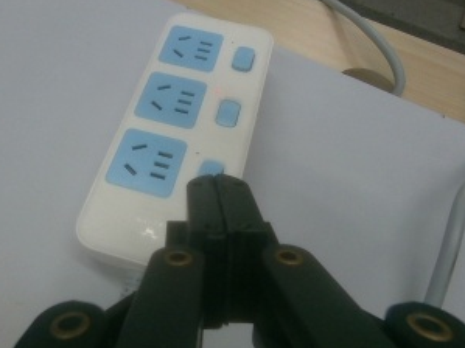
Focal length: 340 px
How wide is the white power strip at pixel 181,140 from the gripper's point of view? 71 millimetres
